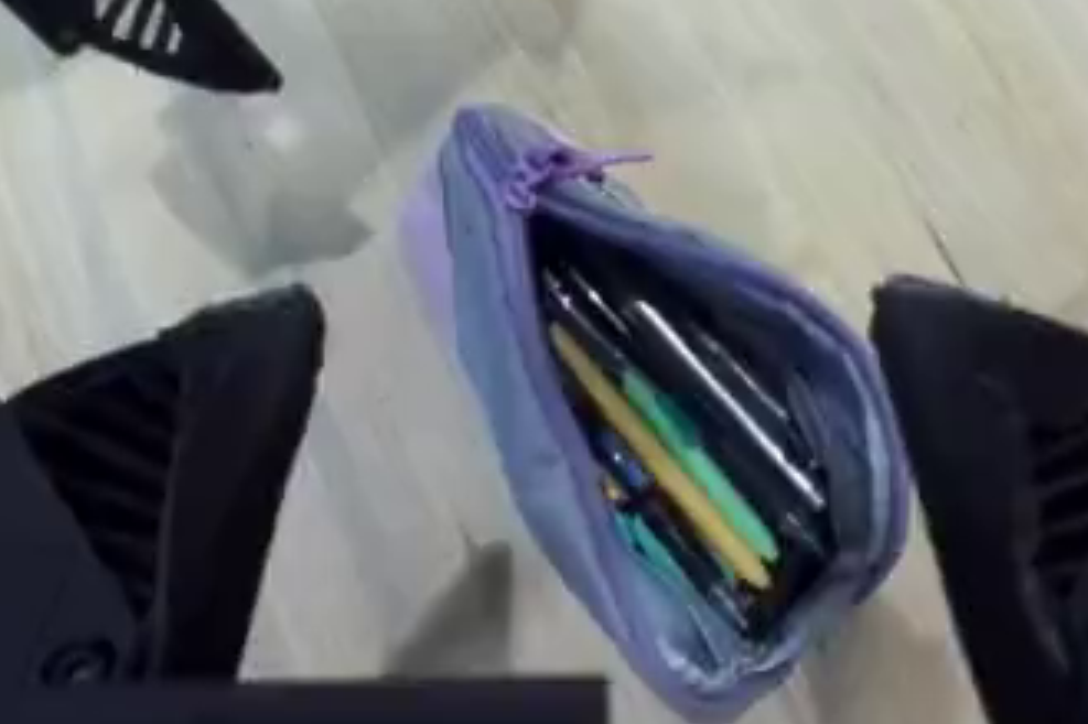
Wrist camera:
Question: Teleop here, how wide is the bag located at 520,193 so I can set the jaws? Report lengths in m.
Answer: Approximately 0.101m.

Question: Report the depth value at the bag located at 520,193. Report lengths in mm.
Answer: Close to 378mm.

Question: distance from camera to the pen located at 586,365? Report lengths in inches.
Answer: I'd say 16.4in.

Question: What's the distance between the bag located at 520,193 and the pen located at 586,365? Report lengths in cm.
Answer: The distance is about 7.3cm.

